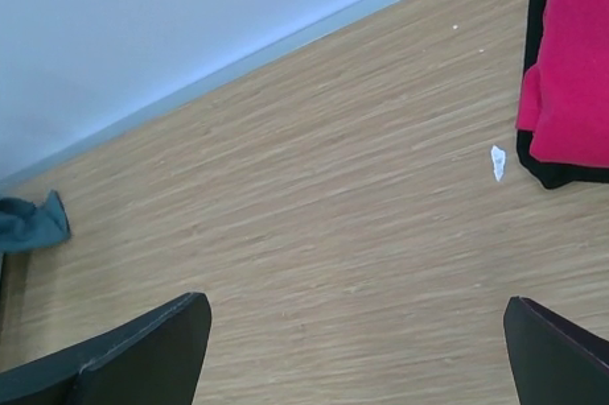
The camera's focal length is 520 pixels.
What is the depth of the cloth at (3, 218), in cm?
65.2
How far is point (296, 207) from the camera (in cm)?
47.0
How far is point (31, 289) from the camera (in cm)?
64.5
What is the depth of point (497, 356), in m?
0.350
